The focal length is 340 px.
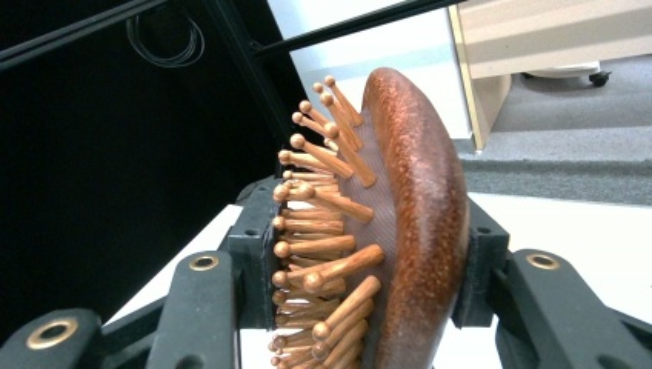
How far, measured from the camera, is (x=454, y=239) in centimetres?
6.3

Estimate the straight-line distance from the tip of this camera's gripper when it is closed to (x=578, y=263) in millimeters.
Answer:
265

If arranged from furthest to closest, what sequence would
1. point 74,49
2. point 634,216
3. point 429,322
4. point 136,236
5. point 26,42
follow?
point 136,236
point 74,49
point 26,42
point 634,216
point 429,322

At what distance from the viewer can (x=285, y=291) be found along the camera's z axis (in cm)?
8.5

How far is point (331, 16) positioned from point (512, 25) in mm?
632

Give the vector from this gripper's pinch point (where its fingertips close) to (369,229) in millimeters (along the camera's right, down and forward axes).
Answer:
(2, 5, -29)

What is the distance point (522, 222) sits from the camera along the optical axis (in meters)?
0.33

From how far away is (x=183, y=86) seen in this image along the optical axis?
133.1cm

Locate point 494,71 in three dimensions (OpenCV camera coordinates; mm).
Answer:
(615, -410, 1208)

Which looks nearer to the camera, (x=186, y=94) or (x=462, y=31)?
(x=462, y=31)

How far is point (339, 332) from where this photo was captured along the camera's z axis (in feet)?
0.25

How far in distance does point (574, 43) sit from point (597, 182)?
45.0 cm

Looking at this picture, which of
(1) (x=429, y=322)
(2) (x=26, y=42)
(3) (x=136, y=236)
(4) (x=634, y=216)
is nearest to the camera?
(1) (x=429, y=322)

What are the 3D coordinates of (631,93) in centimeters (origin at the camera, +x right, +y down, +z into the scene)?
(123.0, -36.6, 133.5)

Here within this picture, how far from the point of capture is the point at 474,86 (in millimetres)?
1304

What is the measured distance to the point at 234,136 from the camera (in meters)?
1.51

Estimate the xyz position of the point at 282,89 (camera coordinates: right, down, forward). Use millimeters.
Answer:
(-184, -405, 1437)

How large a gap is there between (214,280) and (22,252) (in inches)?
51.61

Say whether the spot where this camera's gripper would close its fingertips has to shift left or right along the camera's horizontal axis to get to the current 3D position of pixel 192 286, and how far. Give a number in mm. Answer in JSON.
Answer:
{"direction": "left", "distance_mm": 35}

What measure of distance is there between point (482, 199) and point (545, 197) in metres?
0.93

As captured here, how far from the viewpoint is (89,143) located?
1115 mm

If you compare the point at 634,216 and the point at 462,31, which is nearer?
the point at 634,216

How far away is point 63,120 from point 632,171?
1.82 m

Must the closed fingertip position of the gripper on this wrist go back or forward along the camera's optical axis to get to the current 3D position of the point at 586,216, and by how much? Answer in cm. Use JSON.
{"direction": "forward", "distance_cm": 20.0}

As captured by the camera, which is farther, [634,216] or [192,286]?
[634,216]

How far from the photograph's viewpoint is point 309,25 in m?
1.33

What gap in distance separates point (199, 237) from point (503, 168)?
3.932 ft
